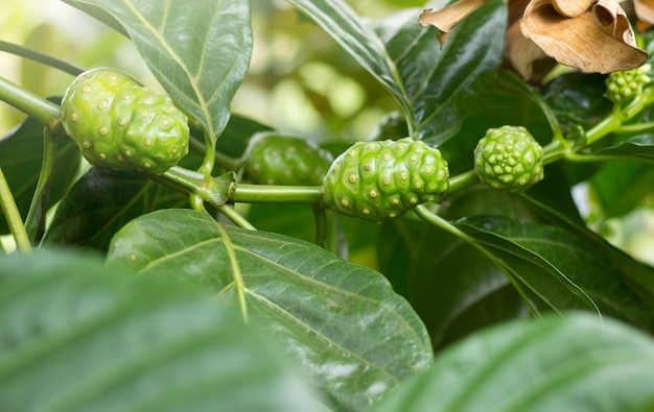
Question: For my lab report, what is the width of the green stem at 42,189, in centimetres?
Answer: Maybe 0.7cm.

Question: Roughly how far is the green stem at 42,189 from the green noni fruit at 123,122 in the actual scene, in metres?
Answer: Somewhere around 0.065m.

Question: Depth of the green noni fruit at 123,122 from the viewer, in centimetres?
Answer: Approximately 54.3cm.

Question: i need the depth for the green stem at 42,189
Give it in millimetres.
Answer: Depth: 577mm.

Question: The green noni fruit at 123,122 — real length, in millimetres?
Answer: Around 63mm long.

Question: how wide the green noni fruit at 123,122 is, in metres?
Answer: That'd be about 0.041m.

